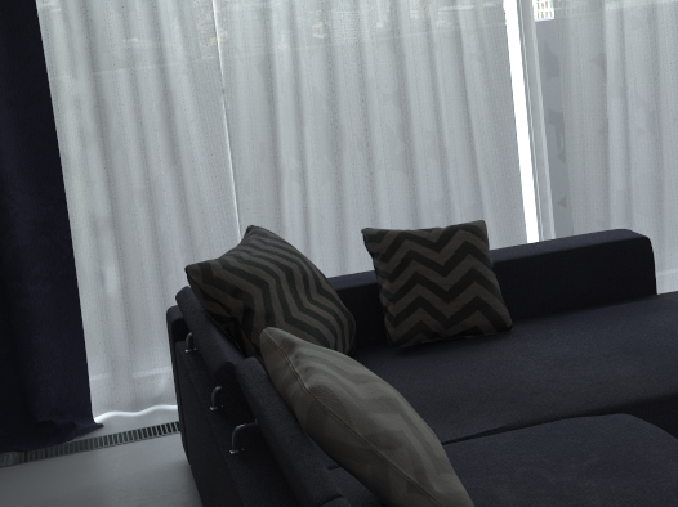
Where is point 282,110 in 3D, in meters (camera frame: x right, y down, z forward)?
(-0.21, -0.53, 4.16)

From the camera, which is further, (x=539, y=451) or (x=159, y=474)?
(x=159, y=474)

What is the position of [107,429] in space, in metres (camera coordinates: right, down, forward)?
(-0.81, 0.61, 4.10)

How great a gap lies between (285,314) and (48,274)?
3.89ft

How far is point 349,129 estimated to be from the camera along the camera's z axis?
4228 millimetres

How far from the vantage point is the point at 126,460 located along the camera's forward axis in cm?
381

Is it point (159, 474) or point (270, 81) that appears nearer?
point (159, 474)

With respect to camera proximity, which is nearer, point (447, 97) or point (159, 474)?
point (159, 474)

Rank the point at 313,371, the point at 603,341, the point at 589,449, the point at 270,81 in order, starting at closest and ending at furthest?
the point at 313,371 < the point at 589,449 < the point at 603,341 < the point at 270,81

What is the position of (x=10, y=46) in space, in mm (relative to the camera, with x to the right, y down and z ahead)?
(-1112, -699, 3803)

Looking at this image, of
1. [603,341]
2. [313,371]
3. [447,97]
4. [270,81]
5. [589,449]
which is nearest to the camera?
[313,371]

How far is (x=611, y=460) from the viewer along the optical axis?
2.63 metres

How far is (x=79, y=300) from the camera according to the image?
13.3 feet

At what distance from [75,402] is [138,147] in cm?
93

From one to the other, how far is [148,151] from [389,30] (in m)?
0.99

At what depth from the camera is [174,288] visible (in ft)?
13.7

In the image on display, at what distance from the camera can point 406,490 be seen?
2269mm

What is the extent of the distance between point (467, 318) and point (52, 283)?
147 centimetres

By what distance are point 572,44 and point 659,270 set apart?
97 cm

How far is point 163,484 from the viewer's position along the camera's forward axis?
3.58 metres

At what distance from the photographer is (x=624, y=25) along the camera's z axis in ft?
14.2

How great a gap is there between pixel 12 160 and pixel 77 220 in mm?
327

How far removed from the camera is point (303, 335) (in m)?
3.16
